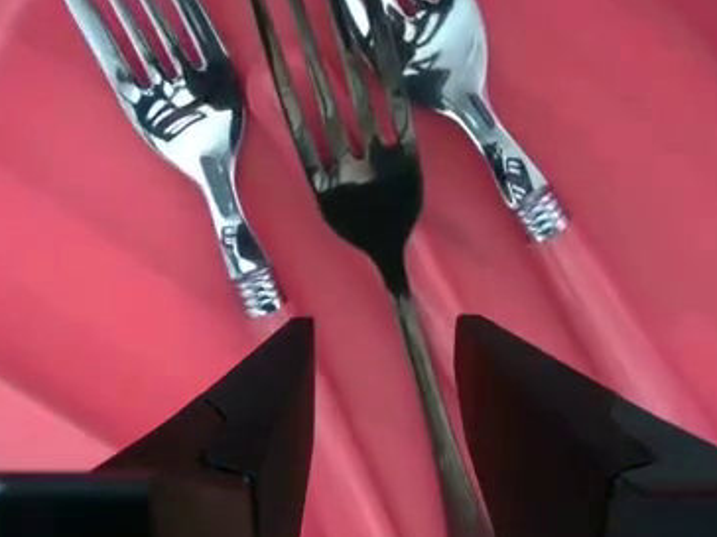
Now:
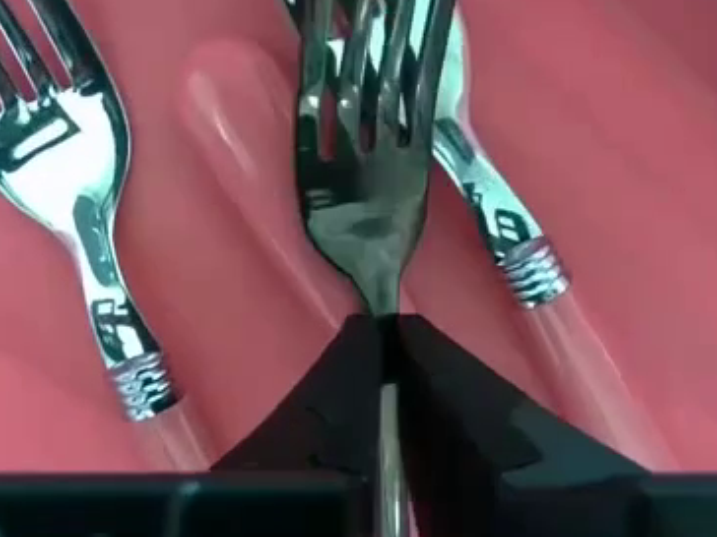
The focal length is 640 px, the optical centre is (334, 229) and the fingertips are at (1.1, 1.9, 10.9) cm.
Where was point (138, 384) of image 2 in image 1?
[253, 291]
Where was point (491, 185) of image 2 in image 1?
[507, 145]
